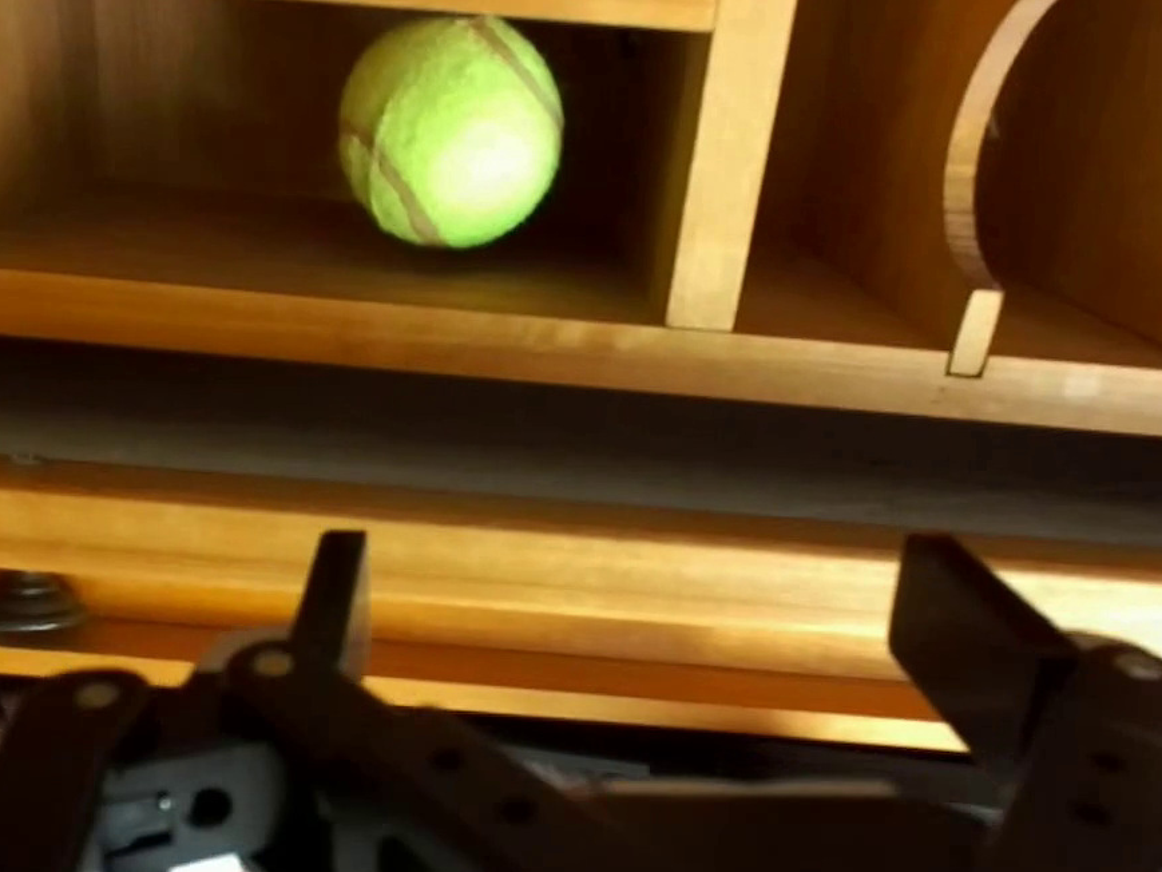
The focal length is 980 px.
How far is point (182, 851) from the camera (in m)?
0.115
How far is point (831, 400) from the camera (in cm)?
26.6
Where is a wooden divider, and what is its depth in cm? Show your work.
Position in the image: (732, 141)
Endpoints: (694, 139), (768, 153)
Span in pixels = sqrt((768 - 694)**2 + (153 - 139)**2) = 75 px
True span ~ 1.8 cm
Depth = focal length * true span / span in pixels = 980 * 1.8 / 75 = 23.5 cm
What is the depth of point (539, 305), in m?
0.269
